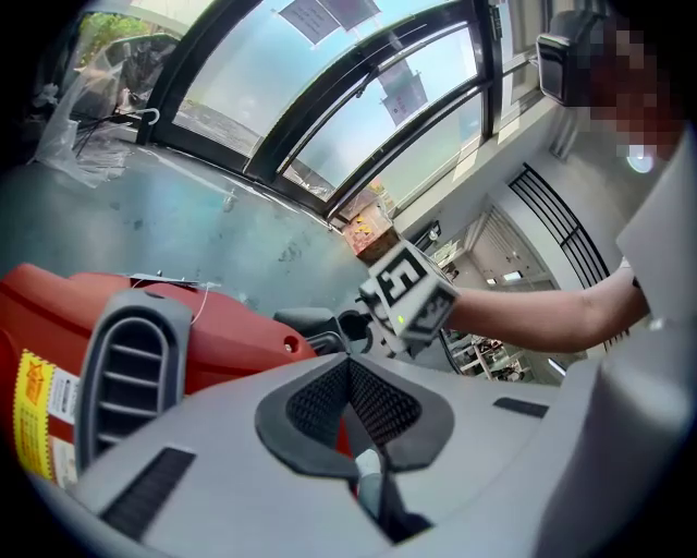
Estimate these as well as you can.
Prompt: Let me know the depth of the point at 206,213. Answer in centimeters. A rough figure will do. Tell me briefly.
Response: The point at 206,213 appears at a camera distance of 59 cm.

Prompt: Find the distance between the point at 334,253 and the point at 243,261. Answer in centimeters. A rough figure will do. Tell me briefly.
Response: The distance of the point at 334,253 from the point at 243,261 is about 86 cm.

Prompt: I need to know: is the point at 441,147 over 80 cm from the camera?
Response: yes

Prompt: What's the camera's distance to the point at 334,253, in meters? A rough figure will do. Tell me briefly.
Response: The camera sees the point at 334,253 at a depth of 1.41 m.

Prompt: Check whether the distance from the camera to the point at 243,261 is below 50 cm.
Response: no

